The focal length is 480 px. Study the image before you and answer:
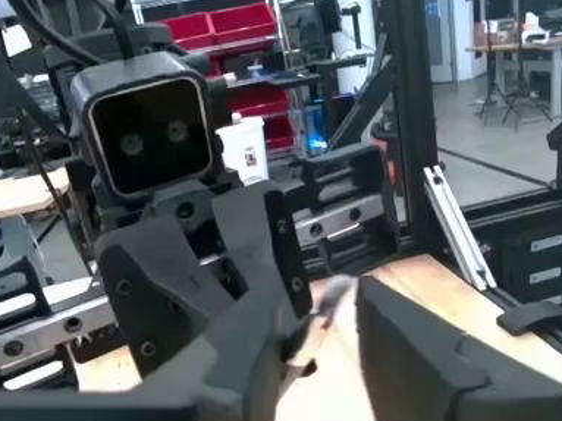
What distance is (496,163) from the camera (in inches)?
131.90

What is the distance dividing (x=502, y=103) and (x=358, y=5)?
1802 mm

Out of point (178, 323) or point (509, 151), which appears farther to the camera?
point (509, 151)

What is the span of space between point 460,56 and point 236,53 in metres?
2.27

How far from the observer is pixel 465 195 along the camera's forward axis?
2.96 meters

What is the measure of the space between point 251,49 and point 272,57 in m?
0.18

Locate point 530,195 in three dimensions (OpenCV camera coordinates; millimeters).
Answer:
(338, -20, 645)

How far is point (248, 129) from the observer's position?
3.63 meters

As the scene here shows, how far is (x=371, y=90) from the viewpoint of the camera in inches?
20.77

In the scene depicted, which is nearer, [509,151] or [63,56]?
[63,56]

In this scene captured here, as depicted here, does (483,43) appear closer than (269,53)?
No

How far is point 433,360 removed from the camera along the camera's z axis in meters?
0.07

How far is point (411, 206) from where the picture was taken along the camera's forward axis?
57.0 centimetres

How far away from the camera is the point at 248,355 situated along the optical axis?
6.8 cm

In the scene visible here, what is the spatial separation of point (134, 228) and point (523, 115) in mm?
4826

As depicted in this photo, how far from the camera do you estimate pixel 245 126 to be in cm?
362.2

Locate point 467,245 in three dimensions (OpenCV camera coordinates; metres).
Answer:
(0.199, 0.038, 0.509)
